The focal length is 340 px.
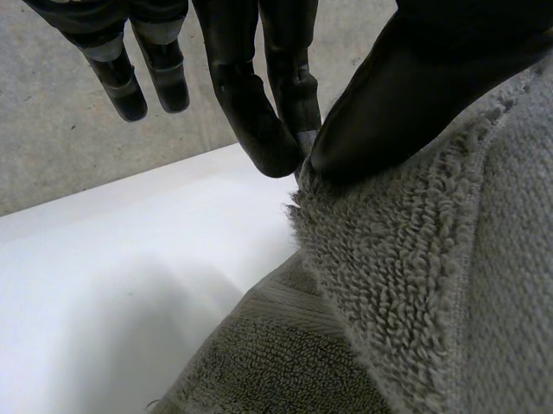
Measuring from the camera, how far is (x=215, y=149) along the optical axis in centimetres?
66.6

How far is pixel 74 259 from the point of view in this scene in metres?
0.319

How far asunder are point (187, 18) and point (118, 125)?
0.218 meters

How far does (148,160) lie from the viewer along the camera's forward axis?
0.601 metres

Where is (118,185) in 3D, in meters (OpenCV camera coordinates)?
(-0.258, -0.041, 0.551)

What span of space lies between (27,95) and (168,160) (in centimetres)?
22.5

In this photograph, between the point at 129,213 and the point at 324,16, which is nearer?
the point at 129,213

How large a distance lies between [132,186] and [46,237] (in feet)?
0.542

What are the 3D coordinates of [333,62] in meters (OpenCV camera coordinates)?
(0.128, -0.339, 0.776)

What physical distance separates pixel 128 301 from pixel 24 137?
401mm

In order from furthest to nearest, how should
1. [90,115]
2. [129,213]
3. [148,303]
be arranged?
1. [90,115]
2. [129,213]
3. [148,303]

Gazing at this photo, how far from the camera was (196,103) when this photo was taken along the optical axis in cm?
62.3

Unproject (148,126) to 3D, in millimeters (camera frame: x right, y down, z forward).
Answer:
(-224, -145, 586)

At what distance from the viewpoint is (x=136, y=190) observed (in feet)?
1.652

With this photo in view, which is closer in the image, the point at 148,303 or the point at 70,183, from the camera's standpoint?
the point at 148,303

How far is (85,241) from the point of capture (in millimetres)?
354

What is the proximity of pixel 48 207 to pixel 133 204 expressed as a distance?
15.9 centimetres

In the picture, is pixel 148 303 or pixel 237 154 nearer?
pixel 148 303

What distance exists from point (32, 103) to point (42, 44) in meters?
0.084

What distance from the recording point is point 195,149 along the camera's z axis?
64.5 cm

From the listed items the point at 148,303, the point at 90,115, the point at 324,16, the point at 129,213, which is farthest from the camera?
the point at 324,16

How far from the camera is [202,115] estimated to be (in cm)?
63.6

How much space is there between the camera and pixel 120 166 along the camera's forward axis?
57.7 centimetres
